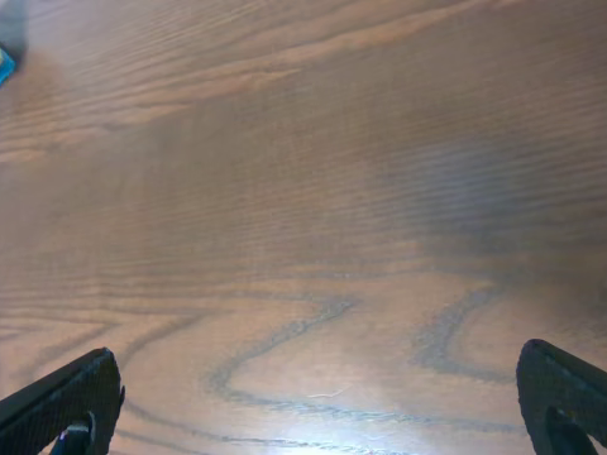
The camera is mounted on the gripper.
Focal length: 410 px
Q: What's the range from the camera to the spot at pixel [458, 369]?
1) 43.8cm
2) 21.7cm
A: 2
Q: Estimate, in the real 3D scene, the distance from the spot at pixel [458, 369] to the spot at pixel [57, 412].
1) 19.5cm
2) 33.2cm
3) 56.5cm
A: 1
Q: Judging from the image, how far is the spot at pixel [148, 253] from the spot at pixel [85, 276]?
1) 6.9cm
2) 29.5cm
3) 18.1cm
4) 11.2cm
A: 1
